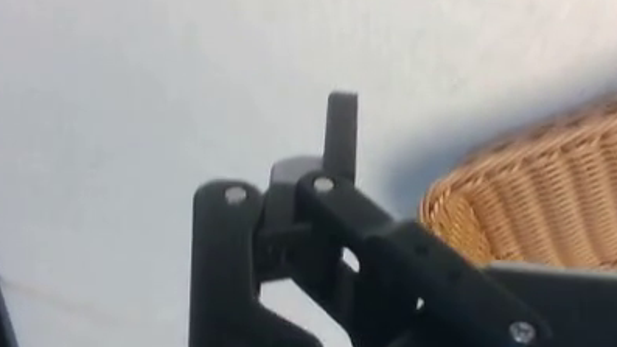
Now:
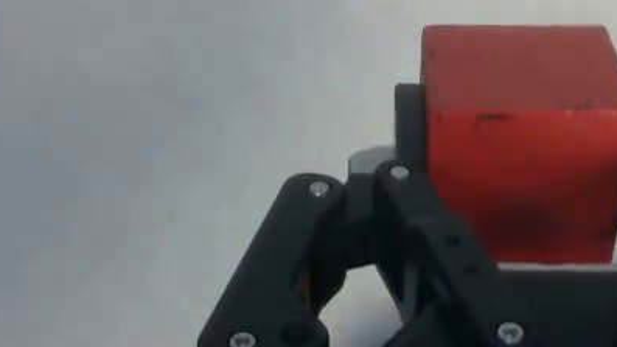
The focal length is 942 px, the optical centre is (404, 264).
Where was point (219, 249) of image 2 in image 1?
[267, 113]
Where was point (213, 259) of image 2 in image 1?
[264, 120]
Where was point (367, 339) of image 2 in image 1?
[395, 170]
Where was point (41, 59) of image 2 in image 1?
out of view
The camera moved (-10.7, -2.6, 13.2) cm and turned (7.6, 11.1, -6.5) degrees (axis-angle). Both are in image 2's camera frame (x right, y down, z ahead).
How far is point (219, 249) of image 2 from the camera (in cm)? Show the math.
In image 1: (267, 113)
Lens distortion: small
With the camera's turn undone = (267, 113) rotated by (-7.6, -11.1, 6.5) degrees = (88, 210)
Parallax in x = 88 - 219 = -131 px
Pixels from centre = 88 - 404 = -316 px
Depth = (focal length * move right - pixels from centre * move ahead) / parallax = (942 * (-10.7) - (-316) * 13.2) / (-131) = (-10079.4 - (-4171.2)) / (-131) = -5908.2 / (-131) = 45.1 cm
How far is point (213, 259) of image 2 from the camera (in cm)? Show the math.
In image 1: (264, 120)
Lens distortion: small
With the camera's turn undone = (264, 120) rotated by (-7.6, -11.1, 6.5) degrees = (84, 216)
Parallax in x = 84 - 213 = -129 px
Pixels from centre = 84 - 404 = -320 px
Depth = (focal length * move right - pixels from centre * move ahead) / parallax = (942 * (-10.7) - (-320) * 13.2) / (-129) = (-10079.4 - (-4224)) / (-129) = -5855.4 / (-129) = 45.4 cm
